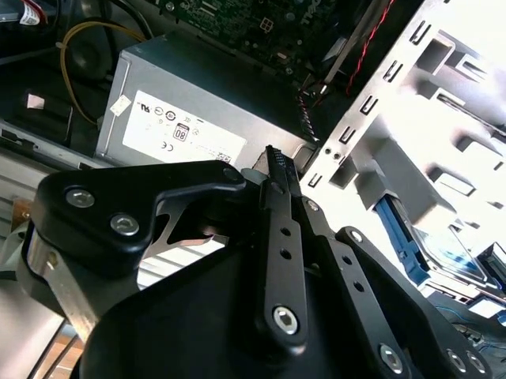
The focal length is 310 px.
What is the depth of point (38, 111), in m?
0.213
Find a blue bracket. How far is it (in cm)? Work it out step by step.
Pixel: (405, 245)
Opposite edges: (393, 245), (411, 236)
Apparent size = √((411 - 393)² + (245 - 236)²) = 20 px
Actual size ≈ 2.0 cm
Depth = focal length × actual size / apparent size = 310 × 2.0 / 20 = 31.0 cm
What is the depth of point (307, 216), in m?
0.112
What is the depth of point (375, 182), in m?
0.383
